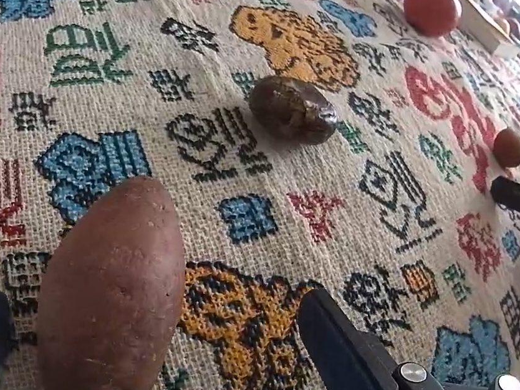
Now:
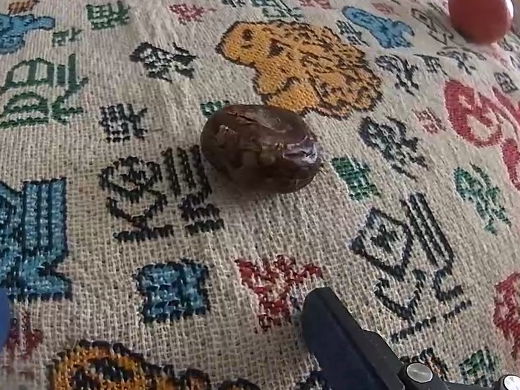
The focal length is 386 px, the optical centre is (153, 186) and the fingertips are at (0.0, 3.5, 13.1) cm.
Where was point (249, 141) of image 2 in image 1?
[297, 103]
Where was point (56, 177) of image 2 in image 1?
[128, 130]
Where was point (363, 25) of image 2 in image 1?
[337, 15]
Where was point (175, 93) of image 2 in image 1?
[210, 64]
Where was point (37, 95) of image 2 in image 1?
[84, 57]
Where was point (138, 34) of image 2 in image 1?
[163, 10]
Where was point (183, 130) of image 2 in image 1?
[224, 94]
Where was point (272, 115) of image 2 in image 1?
[299, 85]
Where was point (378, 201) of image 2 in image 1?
[370, 155]
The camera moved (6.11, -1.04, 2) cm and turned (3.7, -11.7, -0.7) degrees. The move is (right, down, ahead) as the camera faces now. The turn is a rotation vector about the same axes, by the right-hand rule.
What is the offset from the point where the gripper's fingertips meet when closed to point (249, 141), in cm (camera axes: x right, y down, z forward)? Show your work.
In image 1: (297, 103)
Lens distortion: large, but it mostly cancels out here
Corrected for the turn = (297, 103) rotated by (-3.7, 11.7, 0.7) degrees = (394, 124)
Parallax in x = 394 - 249 = 145 px
Pixels from centre = 394 - 153 = 241 px
Depth = (focal length * move right - pixels from centre * move ahead) / parallax = (386 * 6.11 - 241 * 2) / 145 = (2358.46 - 482) / 145 = 1876.46 / 145 = 12.9 cm
Right of the camera = (x - centre x) * depth / focal length = (249 - 153) * 12.9 / 386 = 3.2 cm
Down from the camera = (y - centre y) * depth / focal length = (141 - 186) * 12.9 / 386 = -1.5 cm
Offset = (right, down, depth) - fingertips = (3.2, -1.5, 12.9) - (0.0, 3.5, 13.1) = (3.2, -5.0, -0.2) cm
Would closing now pinch that exact spot? no
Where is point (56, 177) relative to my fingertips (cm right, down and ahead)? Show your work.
In image 1: (128, 130)
Lens distortion: small
Corrected for the turn = (128, 130) rotated by (-3.7, 11.7, 0.7) degrees = (208, 155)
Parallax in x = 208 - 56 = 152 px
Pixels from centre = 208 - 153 = 55 px
Depth = (focal length * move right - pixels from centre * move ahead) / parallax = (386 * 6.11 - 55 * 2) / 152 = (2358.46 - 110) / 152 = 2248.46 / 152 = 14.8 cm
Right of the camera = (x - centre x) * depth / focal length = (56 - 153) * 14.8 / 386 = -3.7 cm
Down from the camera = (y - centre y) * depth / focal length = (177 - 186) * 14.8 / 386 = -0.3 cm
Offset = (right, down, depth) - fingertips = (-3.7, -0.3, 14.8) - (0.0, 3.5, 13.1) = (-3.7, -3.8, 1.7) cm
Would closing now pinch that exact spot? no
